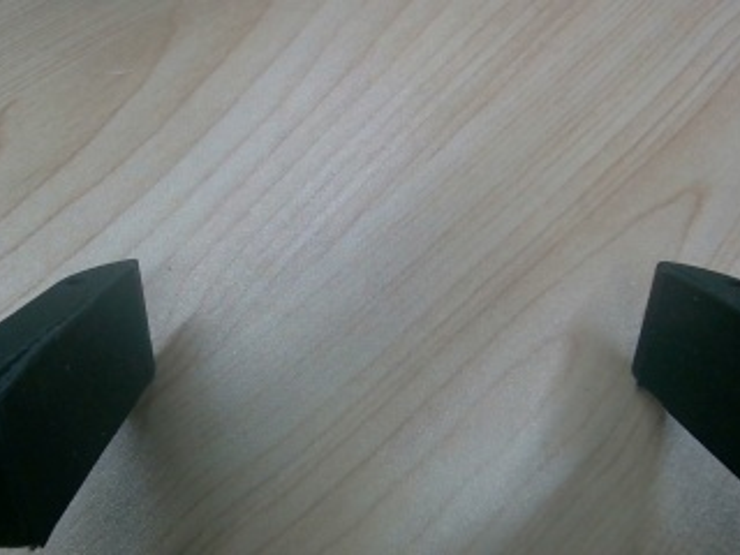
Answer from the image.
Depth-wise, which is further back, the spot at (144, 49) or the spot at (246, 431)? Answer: the spot at (144, 49)
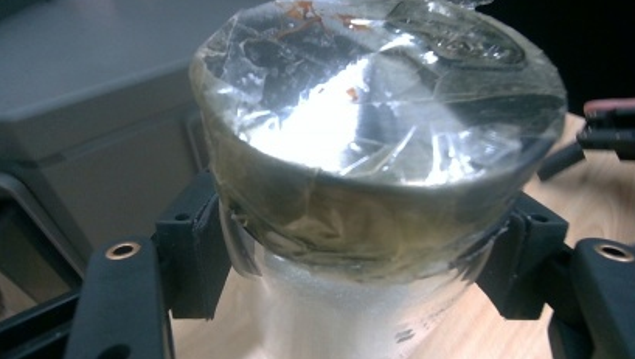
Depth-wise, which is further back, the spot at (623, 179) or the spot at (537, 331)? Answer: the spot at (623, 179)
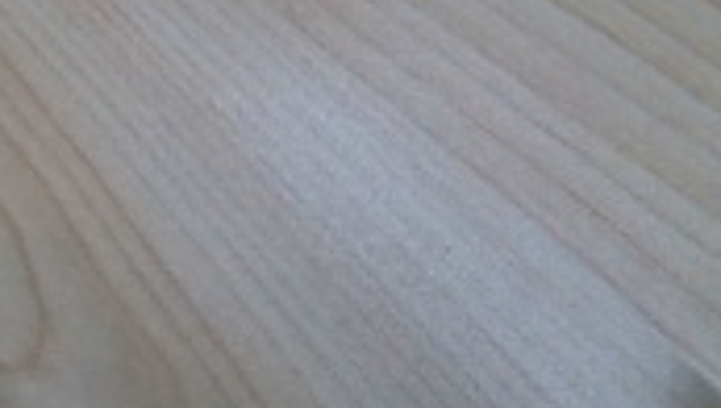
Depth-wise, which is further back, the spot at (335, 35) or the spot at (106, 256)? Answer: the spot at (335, 35)
